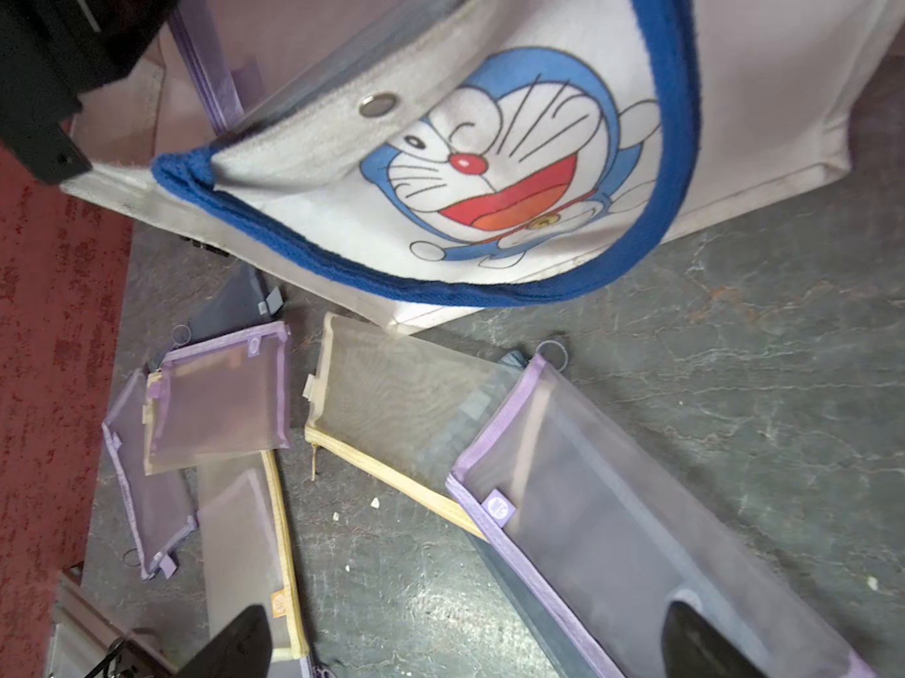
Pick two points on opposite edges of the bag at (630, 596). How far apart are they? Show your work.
Physical size ≈ 11.9 cm
Edges: (580, 650), (711, 513)
Size in the image = √((711 - 580)² + (650 - 513)²) = 190 px
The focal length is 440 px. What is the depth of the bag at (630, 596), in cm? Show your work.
Depth = focal length · physical size / size in the image = 440 · 11.9 / 190 = 27.6 cm
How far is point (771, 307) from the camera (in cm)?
25.7
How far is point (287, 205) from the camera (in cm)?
19.6
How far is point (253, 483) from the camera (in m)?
0.456
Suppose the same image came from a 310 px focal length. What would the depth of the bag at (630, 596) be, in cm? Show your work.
Depth = focal length · physical size / size in the image = 310 · 11.9 / 190 = 19.4 cm
